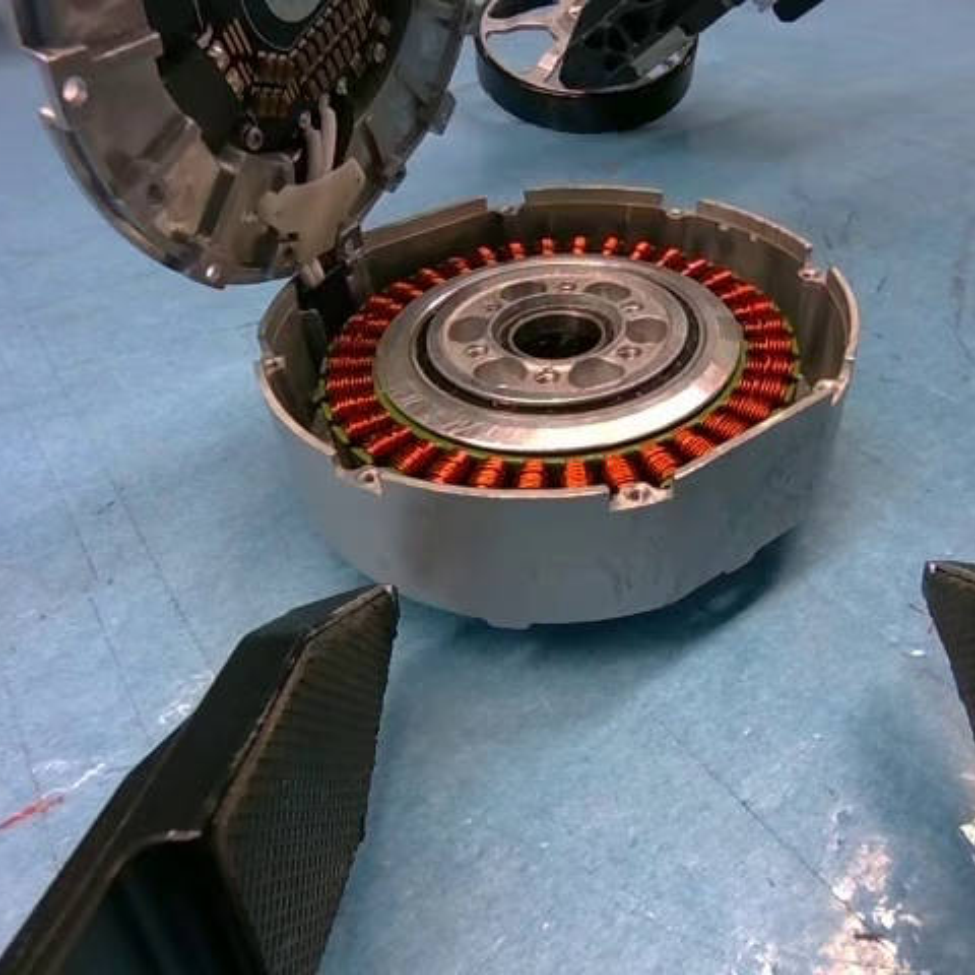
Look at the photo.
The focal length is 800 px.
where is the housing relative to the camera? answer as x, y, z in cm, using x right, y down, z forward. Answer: (-0.4, -0.7, 11.3)
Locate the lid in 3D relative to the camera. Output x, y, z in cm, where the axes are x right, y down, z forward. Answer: (-5.0, -5.2, 10.8)
